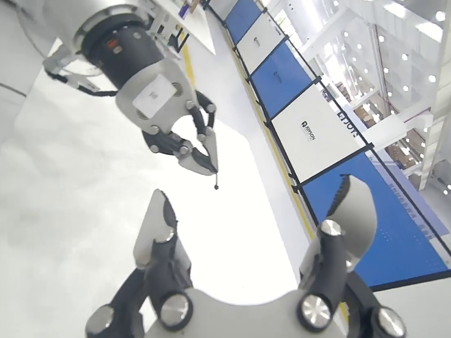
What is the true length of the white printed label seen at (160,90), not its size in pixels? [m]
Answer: 0.040m
